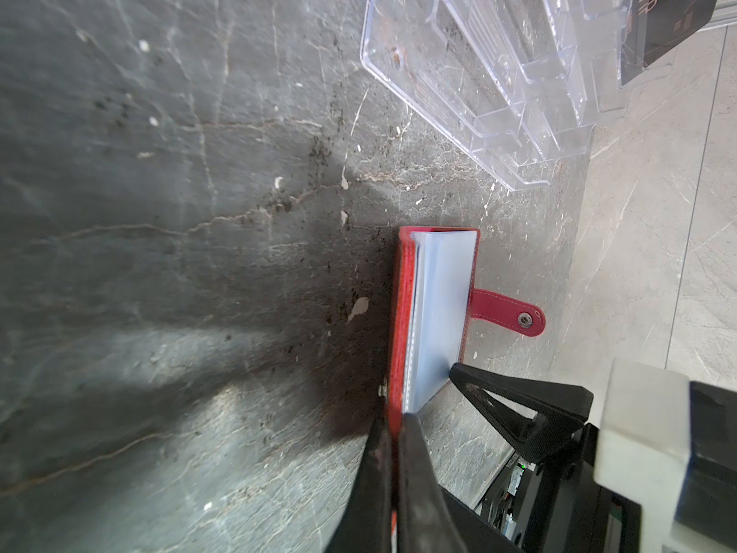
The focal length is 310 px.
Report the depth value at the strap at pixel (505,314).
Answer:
Somewhere near 20.2 centimeters.
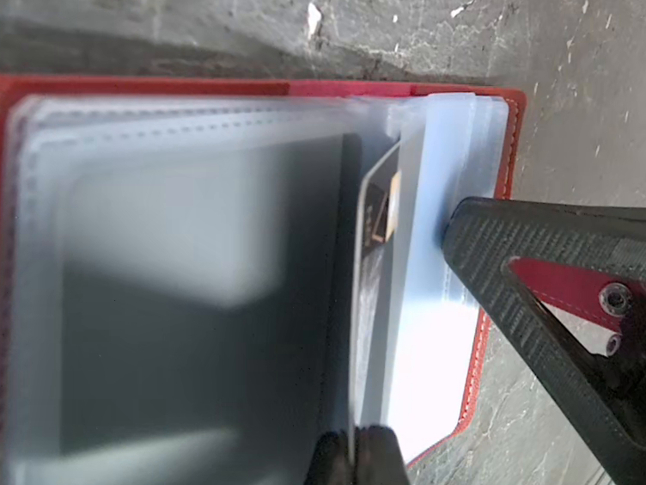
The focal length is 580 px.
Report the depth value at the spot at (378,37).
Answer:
Somewhere near 11.5 centimeters.
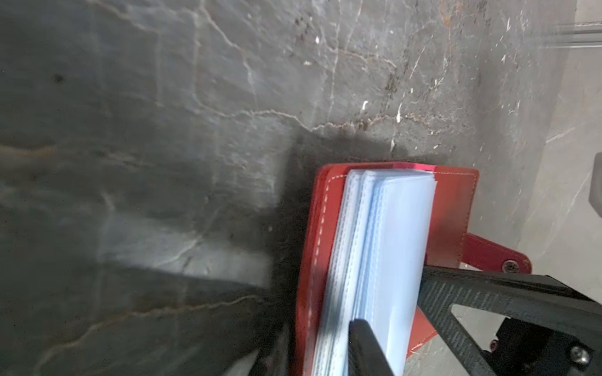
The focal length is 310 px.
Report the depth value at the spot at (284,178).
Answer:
Somewhere near 9.4 centimeters.
